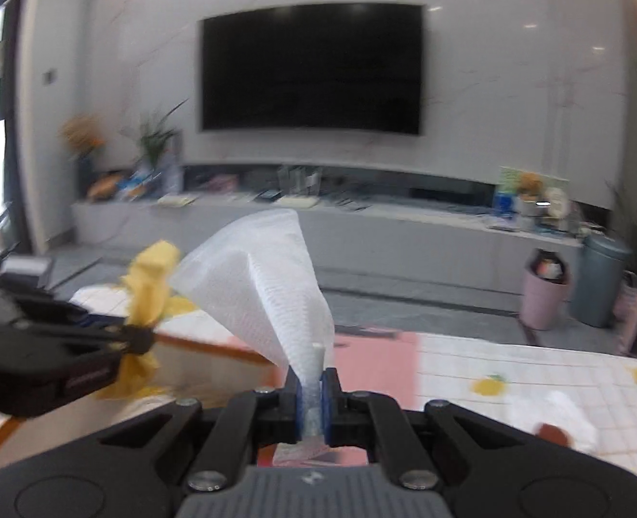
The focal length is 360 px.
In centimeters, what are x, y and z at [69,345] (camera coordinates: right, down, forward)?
(-11.0, 3.5, 12.8)

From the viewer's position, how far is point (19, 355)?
100mm

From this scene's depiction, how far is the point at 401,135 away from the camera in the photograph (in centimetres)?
171.6

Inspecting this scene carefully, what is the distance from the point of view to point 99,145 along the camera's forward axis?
2096mm

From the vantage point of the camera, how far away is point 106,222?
2.065 meters

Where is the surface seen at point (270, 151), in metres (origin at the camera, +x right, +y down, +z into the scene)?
(-0.261, -0.592, 1.916)

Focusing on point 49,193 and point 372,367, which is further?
point 49,193

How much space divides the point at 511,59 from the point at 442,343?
1638 millimetres

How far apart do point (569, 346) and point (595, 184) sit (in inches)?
37.82

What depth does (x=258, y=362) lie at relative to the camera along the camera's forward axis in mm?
335

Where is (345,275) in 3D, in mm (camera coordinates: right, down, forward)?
(129, 79, 1737)

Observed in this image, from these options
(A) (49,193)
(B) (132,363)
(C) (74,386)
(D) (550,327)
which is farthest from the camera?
(A) (49,193)

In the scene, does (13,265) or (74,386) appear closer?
(74,386)

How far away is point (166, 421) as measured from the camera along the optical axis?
74mm

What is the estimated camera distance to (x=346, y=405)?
96 mm

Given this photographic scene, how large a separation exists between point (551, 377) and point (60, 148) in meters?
2.891

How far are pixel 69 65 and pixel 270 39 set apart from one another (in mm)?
1579

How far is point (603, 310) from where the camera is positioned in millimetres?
1259

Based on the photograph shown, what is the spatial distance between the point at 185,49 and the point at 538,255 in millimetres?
2137

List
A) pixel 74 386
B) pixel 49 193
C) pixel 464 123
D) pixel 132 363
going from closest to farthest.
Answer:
1. pixel 74 386
2. pixel 132 363
3. pixel 464 123
4. pixel 49 193

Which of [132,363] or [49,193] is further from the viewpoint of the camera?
[49,193]

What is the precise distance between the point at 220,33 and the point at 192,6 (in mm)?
365

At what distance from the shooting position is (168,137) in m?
1.941
